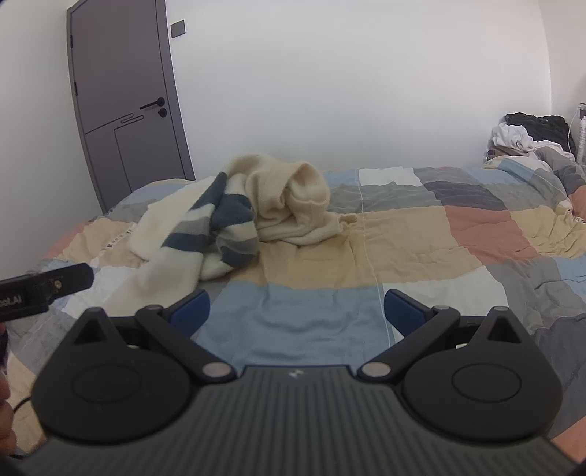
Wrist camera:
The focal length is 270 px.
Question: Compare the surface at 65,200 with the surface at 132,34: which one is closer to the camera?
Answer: The surface at 132,34.

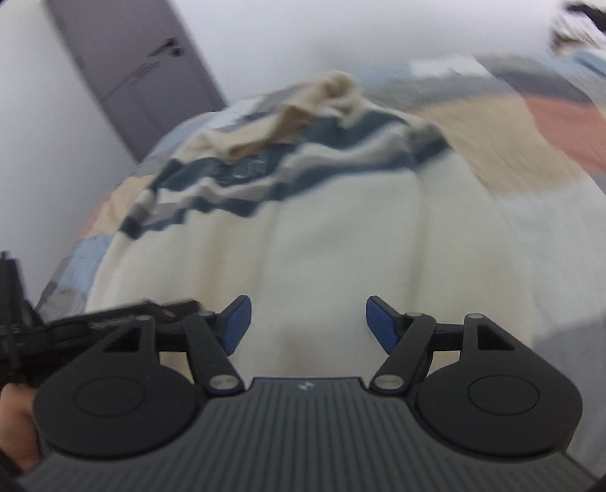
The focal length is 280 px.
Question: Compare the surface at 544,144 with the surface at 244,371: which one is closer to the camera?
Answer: The surface at 244,371.

